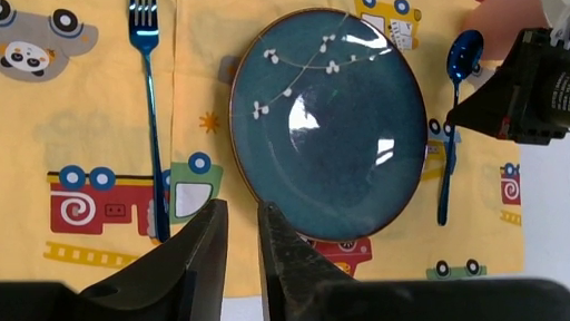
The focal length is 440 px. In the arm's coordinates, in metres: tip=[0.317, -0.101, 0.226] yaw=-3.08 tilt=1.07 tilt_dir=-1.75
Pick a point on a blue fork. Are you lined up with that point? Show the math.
Blue fork: pixel (144, 29)
Going straight down, the gripper lands at: (141, 215)
Error right in the picture ≈ -0.003 m
Error up in the picture ≈ 0.148 m
Picture right, in the arm's axes = (cos(yaw), sin(yaw)) = (cos(-3.08), sin(-3.08)) = (-0.998, -0.062)
Picture up, in the arm's axes = (-sin(yaw), cos(yaw)) = (0.062, -0.998)
Move = error right × picture right + error up × picture up = -0.003 × (-0.998, -0.062) + 0.148 × (0.062, -0.998) = (0.012, -0.148) m
Target = tip + move = (0.317, -0.101) + (0.012, -0.148) = (0.329, -0.249) m
Length of the move = √(0.012² + (-0.148)²) = 0.148 m
Lined up (within 0.02 m)? 0.148 ≥ 0.02, so no
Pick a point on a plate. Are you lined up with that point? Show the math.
Plate: pixel (328, 120)
Going straight down, the gripper lands at: (141, 215)
Error right in the picture ≈ 0.171 m
Error up in the picture ≈ 0.088 m
Picture right, in the arm's axes = (cos(yaw), sin(yaw)) = (cos(-3.08), sin(-3.08)) = (-0.998, -0.062)
Picture up, in the arm's axes = (-sin(yaw), cos(yaw)) = (0.062, -0.998)
Move = error right × picture right + error up × picture up = 0.171 × (-0.998, -0.062) + 0.088 × (0.062, -0.998) = (-0.165, -0.098) m
Target = tip + move = (0.317, -0.101) + (-0.165, -0.098) = (0.152, -0.199) m
Length of the move = √((-0.165)² + (-0.098)²) = 0.192 m
Lined up (within 0.02 m)? 0.192 ≥ 0.02, so no
